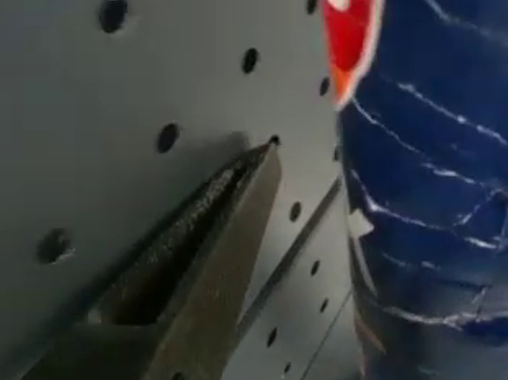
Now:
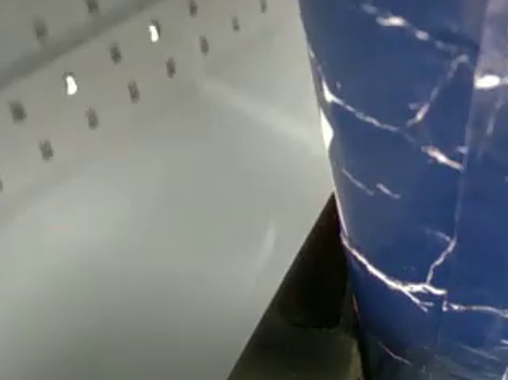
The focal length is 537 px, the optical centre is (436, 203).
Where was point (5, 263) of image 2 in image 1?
out of view
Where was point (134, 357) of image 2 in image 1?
out of view
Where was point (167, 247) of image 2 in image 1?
out of view
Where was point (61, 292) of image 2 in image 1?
out of view
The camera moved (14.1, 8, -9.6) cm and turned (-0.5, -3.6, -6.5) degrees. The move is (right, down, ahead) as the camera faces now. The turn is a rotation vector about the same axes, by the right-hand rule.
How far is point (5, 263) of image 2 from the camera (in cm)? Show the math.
In image 1: out of view, so can't triangulate
Depth ≈ 21.1 cm
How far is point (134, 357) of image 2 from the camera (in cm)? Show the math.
In image 1: out of view, so can't triangulate
Depth ≈ 19.5 cm
